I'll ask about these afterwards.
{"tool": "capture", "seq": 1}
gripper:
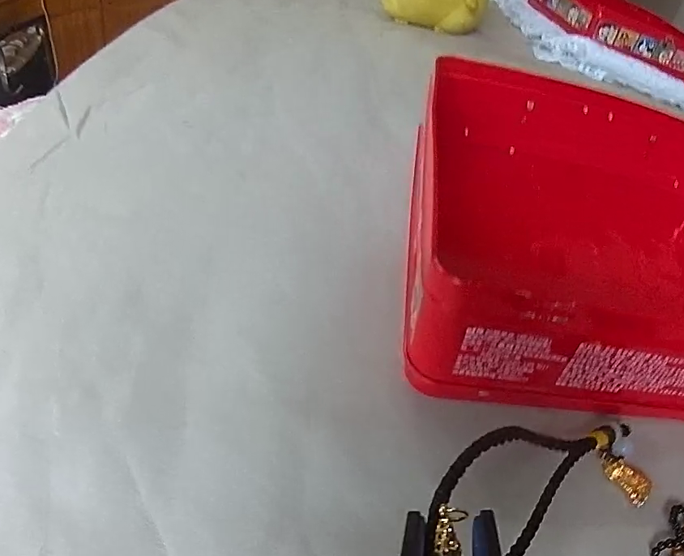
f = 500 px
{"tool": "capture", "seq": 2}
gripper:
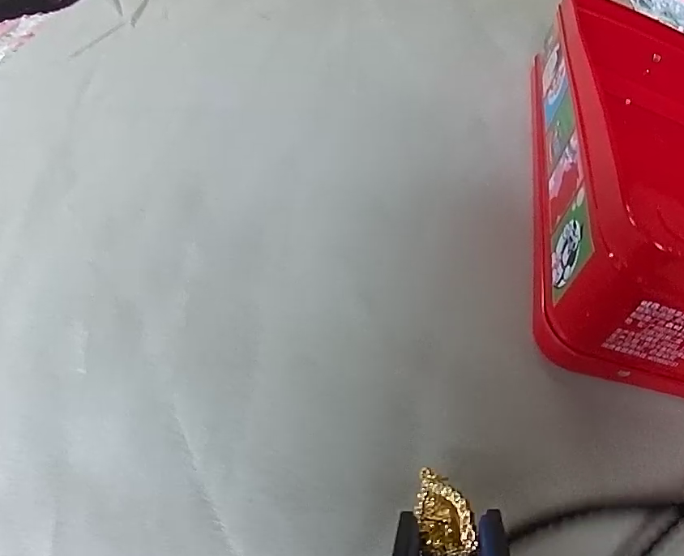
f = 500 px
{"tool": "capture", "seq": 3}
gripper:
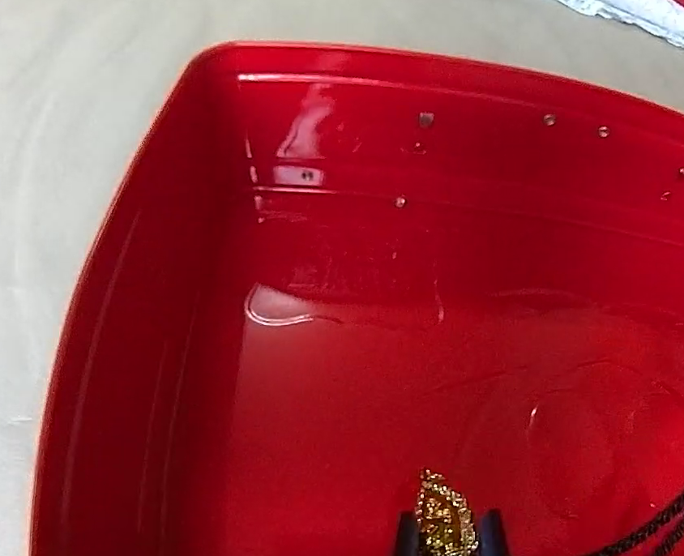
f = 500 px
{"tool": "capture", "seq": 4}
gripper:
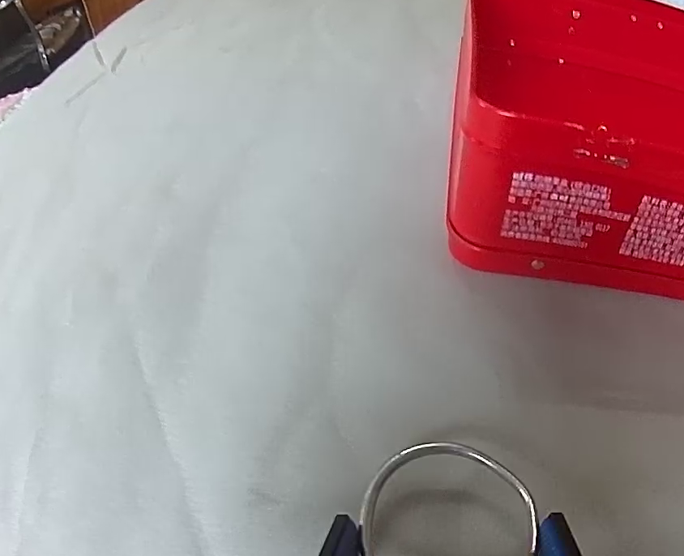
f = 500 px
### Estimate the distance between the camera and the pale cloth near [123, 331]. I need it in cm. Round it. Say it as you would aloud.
Eighteen centimetres.

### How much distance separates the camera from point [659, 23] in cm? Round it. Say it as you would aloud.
Twenty-seven centimetres.

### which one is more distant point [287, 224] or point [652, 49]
Point [652, 49].

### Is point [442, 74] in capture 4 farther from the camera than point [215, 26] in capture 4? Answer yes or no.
No.

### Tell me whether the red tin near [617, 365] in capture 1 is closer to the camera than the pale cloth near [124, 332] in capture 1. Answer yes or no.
Yes.

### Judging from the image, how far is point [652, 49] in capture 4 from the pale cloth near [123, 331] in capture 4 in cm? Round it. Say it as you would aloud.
Thirty-seven centimetres.

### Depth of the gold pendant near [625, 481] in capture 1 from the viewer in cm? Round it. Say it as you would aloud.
Seventeen centimetres.

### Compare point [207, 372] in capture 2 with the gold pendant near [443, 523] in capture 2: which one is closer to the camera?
The gold pendant near [443, 523] in capture 2.

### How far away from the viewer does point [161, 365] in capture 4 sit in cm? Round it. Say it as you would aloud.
Seventeen centimetres.

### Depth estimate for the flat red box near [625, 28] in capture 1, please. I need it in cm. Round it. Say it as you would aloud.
Fifty-three centimetres.

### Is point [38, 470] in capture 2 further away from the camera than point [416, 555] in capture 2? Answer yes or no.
Yes.

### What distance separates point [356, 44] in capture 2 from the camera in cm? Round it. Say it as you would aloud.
Twenty-nine centimetres.

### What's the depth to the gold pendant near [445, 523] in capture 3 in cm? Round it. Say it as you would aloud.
Twelve centimetres.

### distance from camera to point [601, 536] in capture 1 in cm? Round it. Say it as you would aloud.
Sixteen centimetres.

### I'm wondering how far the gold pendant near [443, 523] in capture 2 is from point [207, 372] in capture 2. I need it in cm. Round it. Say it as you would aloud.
Nine centimetres.

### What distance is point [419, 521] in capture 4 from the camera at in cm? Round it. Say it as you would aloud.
Twelve centimetres.

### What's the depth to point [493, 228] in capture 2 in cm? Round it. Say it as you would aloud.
Twenty centimetres.

